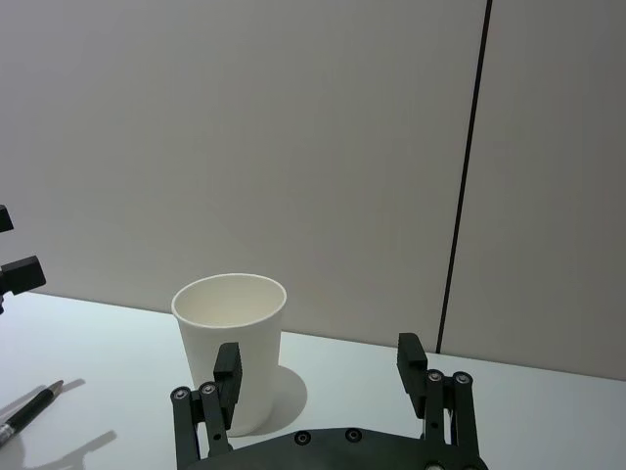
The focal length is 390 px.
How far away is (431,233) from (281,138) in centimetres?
16.2

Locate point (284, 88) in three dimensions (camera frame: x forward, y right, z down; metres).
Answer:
(0.332, -0.024, -0.127)

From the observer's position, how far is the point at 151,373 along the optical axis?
380 millimetres

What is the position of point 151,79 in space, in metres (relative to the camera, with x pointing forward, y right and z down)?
(0.364, -0.153, -0.148)

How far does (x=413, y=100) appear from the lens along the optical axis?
0.308 m

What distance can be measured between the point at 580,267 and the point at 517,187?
92 millimetres

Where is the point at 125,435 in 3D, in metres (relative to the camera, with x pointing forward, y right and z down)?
(0.317, -0.155, 0.166)

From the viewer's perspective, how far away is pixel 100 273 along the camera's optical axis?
48.4cm

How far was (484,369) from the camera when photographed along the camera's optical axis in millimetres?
381

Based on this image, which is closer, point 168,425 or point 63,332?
point 168,425

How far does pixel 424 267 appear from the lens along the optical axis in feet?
1.202

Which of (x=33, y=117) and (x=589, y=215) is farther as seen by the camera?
(x=33, y=117)

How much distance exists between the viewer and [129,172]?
0.414m

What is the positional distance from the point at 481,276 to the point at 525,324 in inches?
2.60

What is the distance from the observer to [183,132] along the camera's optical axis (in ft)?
1.237

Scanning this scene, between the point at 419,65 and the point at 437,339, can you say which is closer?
the point at 419,65

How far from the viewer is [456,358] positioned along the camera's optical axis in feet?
1.299

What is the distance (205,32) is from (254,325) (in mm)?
253

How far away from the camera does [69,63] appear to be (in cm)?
38.4

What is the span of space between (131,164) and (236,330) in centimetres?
25.0

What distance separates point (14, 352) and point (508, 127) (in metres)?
0.543
